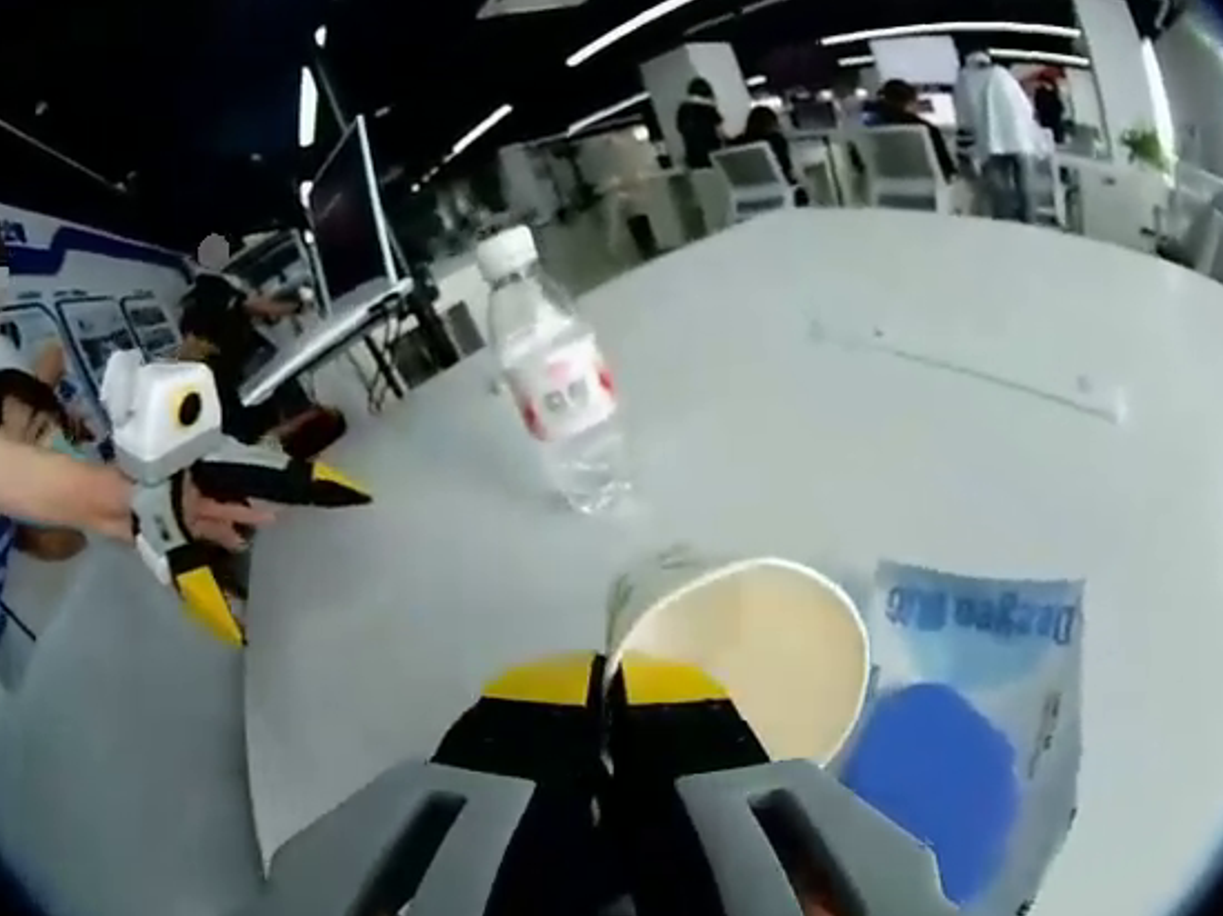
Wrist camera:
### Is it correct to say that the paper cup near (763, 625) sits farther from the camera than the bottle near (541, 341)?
no

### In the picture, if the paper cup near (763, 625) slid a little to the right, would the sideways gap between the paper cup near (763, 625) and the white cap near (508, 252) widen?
yes

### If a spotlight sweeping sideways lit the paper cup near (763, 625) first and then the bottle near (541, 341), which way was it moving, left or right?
left

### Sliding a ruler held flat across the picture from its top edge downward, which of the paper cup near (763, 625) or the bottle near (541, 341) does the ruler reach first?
the bottle

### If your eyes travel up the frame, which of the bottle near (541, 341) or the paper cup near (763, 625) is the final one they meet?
the bottle

